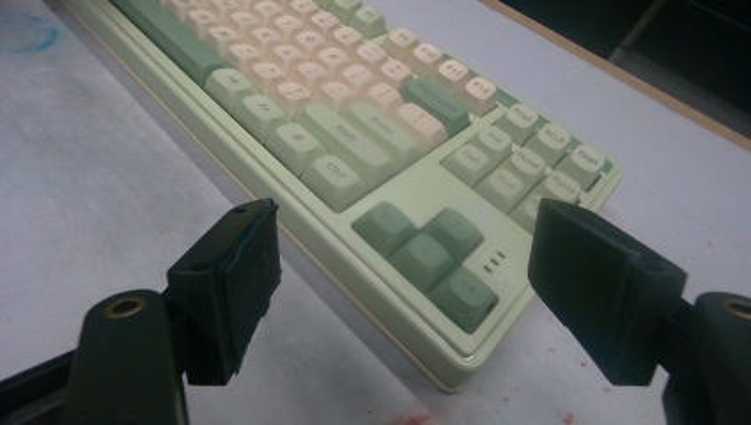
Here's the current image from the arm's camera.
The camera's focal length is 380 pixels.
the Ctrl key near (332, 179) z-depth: 148 mm
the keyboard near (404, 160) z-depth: 168 mm
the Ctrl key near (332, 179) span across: 23 mm
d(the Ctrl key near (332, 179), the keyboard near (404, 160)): 37 mm
